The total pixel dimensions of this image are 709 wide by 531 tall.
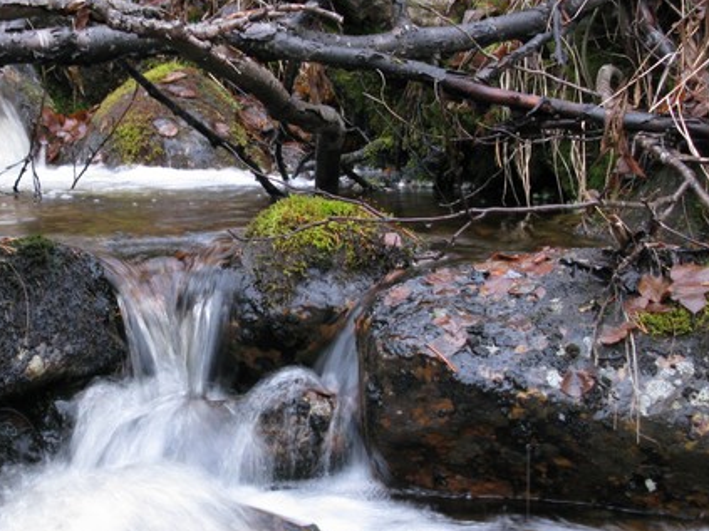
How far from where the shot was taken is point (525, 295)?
13.2 feet

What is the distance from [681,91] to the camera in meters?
4.84

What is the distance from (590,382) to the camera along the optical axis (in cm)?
383

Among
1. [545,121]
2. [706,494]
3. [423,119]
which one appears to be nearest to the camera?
[706,494]

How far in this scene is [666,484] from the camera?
3.84 metres

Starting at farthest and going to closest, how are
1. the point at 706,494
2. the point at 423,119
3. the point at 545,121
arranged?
the point at 423,119, the point at 545,121, the point at 706,494

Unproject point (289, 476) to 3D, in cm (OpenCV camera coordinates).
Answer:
(-26, 83, 413)

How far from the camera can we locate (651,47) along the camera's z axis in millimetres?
5534

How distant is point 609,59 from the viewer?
231 inches

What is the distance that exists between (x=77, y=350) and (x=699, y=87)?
2.92m

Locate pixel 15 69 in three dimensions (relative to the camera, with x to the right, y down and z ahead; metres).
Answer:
(-2.69, -1.57, 8.15)

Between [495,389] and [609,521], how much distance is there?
0.61m

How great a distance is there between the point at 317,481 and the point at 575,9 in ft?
9.44

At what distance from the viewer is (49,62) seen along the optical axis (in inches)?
152

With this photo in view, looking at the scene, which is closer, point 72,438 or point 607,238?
point 72,438

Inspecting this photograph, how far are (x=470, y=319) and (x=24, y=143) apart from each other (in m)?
4.83

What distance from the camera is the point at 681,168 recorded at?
4.15m

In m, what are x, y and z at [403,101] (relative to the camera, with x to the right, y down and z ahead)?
(0.30, -1.05, 6.83)

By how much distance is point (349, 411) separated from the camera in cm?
422

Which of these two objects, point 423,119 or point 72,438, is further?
point 423,119

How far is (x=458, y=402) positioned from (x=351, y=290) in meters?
0.82

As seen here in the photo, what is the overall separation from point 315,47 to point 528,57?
6.26ft

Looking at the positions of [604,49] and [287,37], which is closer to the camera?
[287,37]
